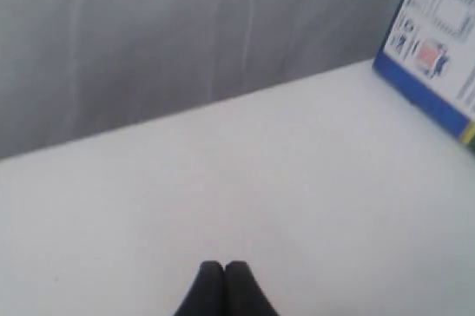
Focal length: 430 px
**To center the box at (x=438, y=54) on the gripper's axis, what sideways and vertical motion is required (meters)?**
Right 0.149 m, up 0.048 m.

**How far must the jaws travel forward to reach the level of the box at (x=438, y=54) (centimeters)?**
20.5 cm.

